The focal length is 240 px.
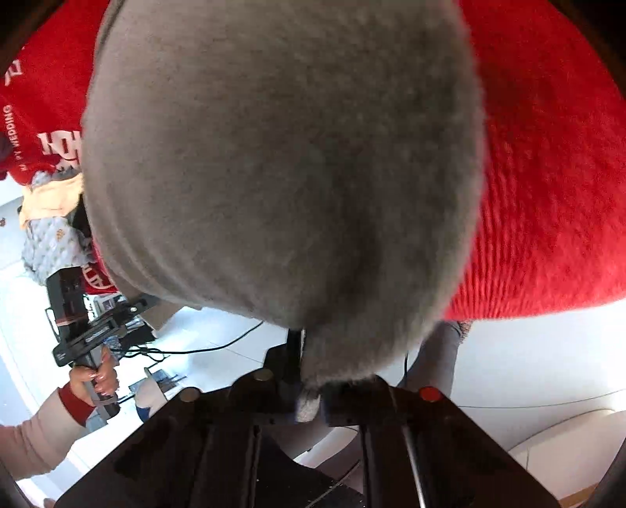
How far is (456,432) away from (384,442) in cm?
2.4

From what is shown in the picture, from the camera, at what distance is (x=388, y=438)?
0.049 metres

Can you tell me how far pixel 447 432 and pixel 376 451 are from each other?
0.023m

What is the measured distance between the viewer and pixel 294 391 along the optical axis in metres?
0.076

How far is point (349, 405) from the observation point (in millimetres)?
72

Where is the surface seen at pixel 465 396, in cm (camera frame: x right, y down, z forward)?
(61.6, 50.7, 68.3)

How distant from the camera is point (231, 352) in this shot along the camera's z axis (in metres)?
1.394

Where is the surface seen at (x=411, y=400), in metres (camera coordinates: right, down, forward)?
(0.035, 0.045, 0.066)

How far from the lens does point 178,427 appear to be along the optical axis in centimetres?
5.2

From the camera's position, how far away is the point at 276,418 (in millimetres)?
67

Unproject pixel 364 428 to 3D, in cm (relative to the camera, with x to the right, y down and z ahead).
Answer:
(1.6, 4.6, 5.5)

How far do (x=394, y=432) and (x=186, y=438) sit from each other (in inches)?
2.34

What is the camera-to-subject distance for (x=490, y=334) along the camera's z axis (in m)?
0.595

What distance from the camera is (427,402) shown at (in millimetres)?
63

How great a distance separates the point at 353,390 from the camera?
0.077 meters
